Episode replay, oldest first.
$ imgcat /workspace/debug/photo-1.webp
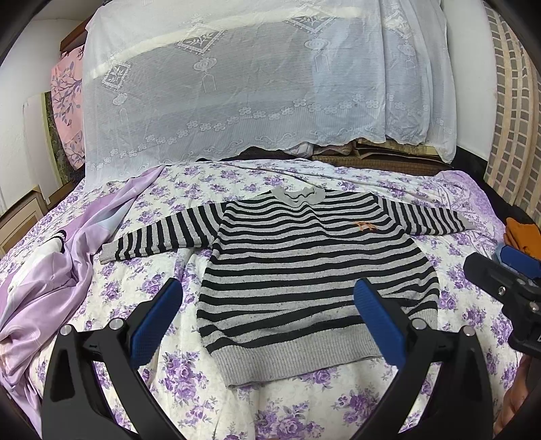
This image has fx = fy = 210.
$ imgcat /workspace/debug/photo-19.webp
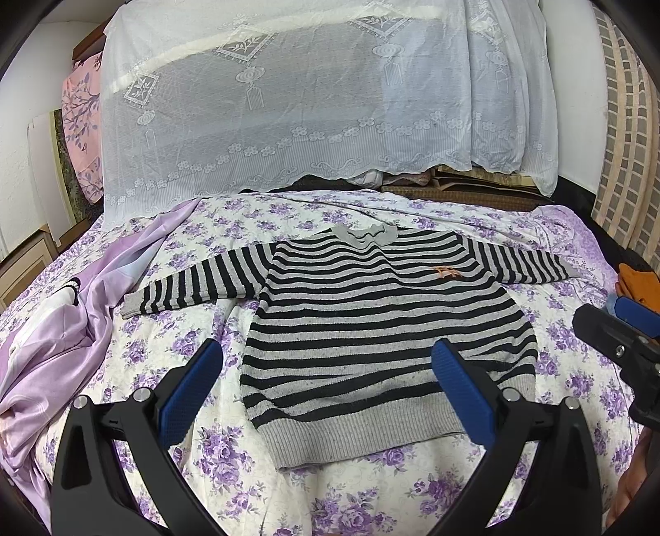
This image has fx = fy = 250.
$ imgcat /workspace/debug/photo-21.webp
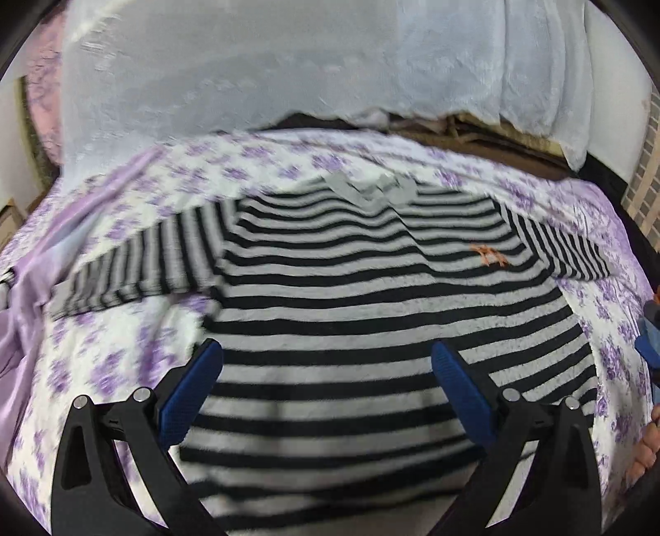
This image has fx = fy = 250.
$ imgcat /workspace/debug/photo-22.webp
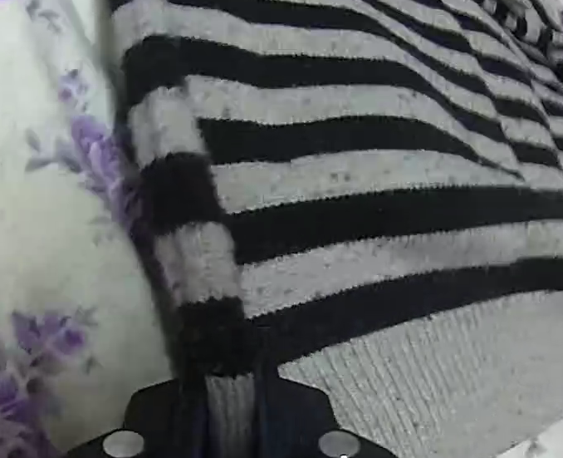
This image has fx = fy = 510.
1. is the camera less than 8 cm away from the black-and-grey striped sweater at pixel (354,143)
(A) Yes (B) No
B
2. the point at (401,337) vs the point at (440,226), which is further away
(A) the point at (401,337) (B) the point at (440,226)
B
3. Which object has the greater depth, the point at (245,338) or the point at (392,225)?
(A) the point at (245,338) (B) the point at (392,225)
B
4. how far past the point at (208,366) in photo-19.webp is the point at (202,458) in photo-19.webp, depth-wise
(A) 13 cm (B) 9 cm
B
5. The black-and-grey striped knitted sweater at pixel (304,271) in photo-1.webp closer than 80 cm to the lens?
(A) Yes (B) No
A
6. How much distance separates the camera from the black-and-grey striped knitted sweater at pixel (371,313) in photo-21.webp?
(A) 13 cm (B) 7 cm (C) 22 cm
C
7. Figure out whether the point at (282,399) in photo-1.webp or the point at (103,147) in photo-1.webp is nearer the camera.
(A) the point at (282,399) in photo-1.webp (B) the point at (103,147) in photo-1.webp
A
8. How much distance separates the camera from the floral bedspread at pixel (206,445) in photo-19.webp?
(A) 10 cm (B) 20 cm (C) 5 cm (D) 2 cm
B
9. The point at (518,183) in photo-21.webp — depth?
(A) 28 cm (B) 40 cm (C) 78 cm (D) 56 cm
B
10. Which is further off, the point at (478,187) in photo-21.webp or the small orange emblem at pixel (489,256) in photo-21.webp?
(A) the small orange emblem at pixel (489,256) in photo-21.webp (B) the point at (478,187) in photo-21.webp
B
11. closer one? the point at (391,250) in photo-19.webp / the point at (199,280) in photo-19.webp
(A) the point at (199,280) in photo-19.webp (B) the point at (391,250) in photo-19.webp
A
